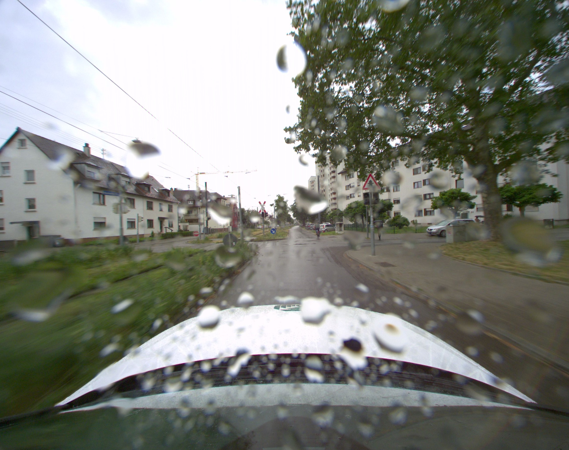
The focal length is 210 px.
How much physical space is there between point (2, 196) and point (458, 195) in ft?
160

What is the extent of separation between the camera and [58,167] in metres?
21.1

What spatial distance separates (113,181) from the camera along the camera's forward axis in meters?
27.1

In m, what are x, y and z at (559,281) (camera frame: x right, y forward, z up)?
(5.80, 4.56, -1.23)

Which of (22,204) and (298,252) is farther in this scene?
(22,204)

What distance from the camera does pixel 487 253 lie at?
766 centimetres

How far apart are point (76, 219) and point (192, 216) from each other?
31994 mm

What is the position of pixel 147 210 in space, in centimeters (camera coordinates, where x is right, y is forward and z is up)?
(-2132, 3223, 195)

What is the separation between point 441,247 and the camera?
1055 centimetres

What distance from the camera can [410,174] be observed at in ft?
143

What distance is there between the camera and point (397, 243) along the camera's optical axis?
15.2m

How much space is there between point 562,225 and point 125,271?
4302 centimetres

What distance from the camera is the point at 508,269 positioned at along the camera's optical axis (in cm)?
574

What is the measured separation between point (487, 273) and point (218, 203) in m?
57.8

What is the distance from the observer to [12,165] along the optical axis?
829 inches

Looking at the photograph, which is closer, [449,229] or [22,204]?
[449,229]

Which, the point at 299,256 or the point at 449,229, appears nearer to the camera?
the point at 299,256

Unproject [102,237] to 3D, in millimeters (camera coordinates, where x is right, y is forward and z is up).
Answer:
(-21156, 24267, -1540)

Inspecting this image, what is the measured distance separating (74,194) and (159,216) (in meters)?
14.1

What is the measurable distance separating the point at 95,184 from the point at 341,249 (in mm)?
26911

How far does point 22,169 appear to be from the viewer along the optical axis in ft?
69.3

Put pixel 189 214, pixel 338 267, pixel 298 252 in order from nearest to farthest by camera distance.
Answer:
pixel 338 267 < pixel 298 252 < pixel 189 214

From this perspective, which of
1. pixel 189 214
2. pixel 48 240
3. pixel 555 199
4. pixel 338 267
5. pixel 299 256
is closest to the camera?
pixel 338 267
